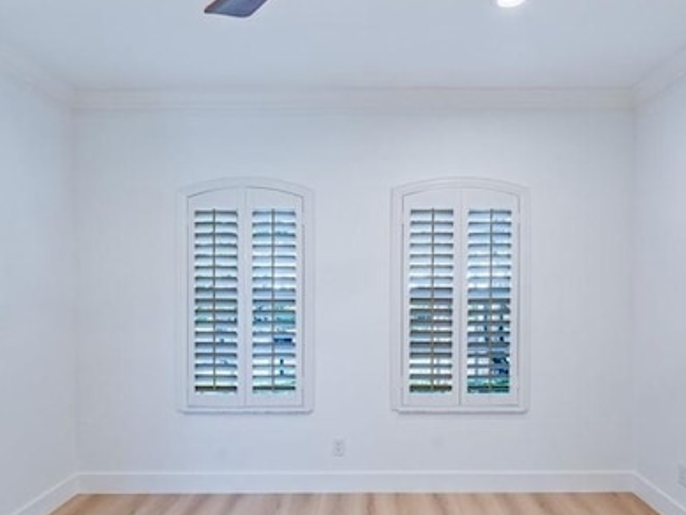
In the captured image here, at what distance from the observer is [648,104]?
10.9 ft

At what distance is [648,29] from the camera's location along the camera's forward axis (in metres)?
2.60

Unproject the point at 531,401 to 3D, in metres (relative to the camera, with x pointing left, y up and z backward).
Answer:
(-1.31, -1.00, -3.38)

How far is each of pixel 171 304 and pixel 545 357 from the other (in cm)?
261

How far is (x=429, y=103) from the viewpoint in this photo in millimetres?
3494

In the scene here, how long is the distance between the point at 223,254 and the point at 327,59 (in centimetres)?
145

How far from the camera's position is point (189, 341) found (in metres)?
3.50

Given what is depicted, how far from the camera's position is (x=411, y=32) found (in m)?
2.66

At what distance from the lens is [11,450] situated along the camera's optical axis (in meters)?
2.90

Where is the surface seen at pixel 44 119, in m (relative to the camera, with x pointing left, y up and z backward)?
(1.88, 0.87, -3.34)

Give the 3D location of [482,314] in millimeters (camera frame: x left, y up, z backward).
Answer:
(-961, -399, -3410)

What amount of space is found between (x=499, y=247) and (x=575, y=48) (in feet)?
4.17

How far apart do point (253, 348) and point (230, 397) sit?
38cm

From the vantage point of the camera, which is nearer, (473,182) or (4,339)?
(4,339)

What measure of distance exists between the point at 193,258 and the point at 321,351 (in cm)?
110

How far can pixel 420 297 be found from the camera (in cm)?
344

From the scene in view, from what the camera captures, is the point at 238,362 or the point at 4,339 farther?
the point at 238,362

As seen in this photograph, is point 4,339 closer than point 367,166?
Yes

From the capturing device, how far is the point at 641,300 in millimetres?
3302

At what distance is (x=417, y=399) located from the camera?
341 centimetres

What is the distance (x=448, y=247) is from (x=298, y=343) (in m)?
1.22
